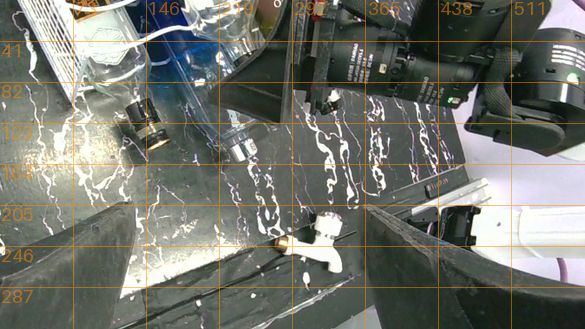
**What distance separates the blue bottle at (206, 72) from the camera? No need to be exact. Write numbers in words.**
forty-three centimetres

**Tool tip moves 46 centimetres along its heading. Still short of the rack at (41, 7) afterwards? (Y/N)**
N

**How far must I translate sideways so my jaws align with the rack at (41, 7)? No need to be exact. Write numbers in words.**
nineteen centimetres to the left

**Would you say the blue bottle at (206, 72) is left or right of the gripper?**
left

